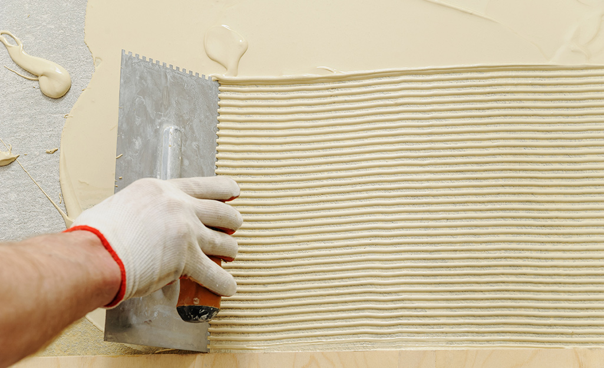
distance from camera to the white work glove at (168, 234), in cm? About 48.8 centimetres from the camera.
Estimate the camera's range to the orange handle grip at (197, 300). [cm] 52.2 centimetres, roughly.
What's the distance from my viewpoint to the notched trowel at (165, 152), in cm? 58.5 centimetres or so.
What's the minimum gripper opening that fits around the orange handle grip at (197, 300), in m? 0.040 metres wide.
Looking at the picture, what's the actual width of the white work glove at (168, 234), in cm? Looks like 8.8 centimetres.
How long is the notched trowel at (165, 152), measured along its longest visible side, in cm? It comes to about 29.1 centimetres.
